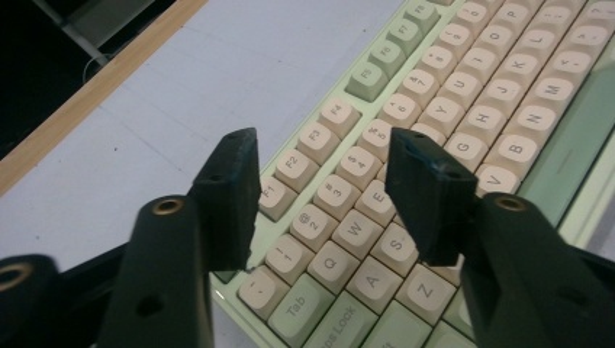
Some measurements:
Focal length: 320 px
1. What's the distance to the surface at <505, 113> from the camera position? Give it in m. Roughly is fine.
It's roughly 0.15 metres from the lens.
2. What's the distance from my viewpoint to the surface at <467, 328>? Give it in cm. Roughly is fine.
About 11 centimetres from the camera.
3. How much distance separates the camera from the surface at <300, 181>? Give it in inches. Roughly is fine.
Roughly 6 inches from the viewpoint.
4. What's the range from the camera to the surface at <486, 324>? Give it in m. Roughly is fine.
About 0.07 metres from the camera.
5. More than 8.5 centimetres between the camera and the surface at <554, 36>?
yes
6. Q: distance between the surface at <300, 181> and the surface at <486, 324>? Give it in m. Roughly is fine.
That's roughly 0.11 metres.
